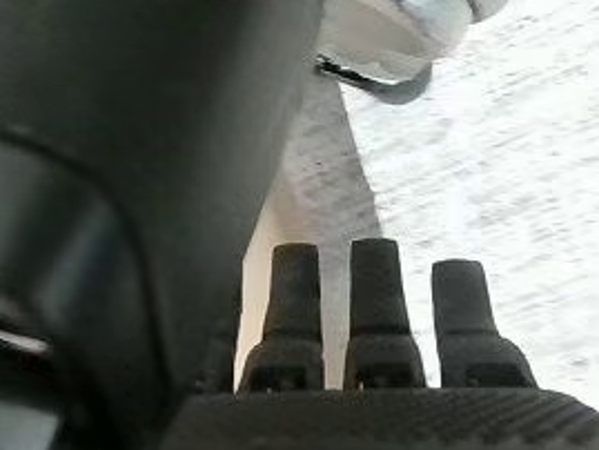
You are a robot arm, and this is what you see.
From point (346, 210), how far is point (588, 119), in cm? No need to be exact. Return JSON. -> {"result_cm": 20}
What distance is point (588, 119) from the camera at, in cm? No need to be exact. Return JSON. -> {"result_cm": 52}
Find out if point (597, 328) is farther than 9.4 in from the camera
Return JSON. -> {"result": true}
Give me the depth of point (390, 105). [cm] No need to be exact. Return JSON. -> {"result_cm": 55}
